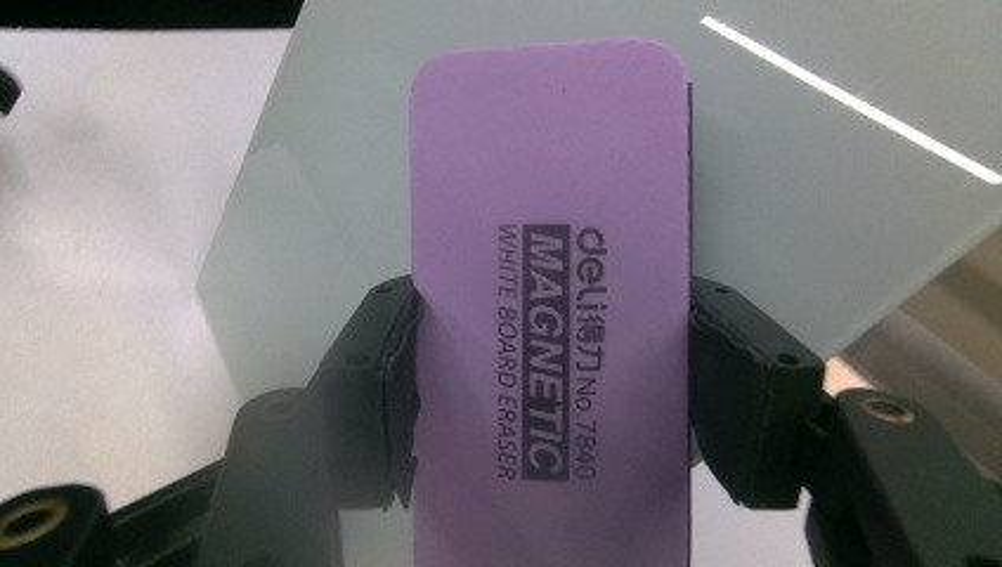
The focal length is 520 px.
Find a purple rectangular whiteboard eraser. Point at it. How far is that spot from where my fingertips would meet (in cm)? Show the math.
Where the fingertips would meet: pixel (540, 313), depth ≈ 11.2 cm
Purple rectangular whiteboard eraser: pixel (551, 124), depth ≈ 8.4 cm
Ahead = object depth − fingertip depth = 8.4 − 11.2 = -2.8 cm
Right of the fingertips ≈ 0.0 cm
Down from the fingertips ≈ -3.3 cm
Total distance = √(ahead² + right² + down²) = √((-2.8)² + 0.0² + (-3.3)²) = 4.3 cm
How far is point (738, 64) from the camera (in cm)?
11.3
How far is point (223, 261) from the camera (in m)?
0.250
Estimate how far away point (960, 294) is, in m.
1.183
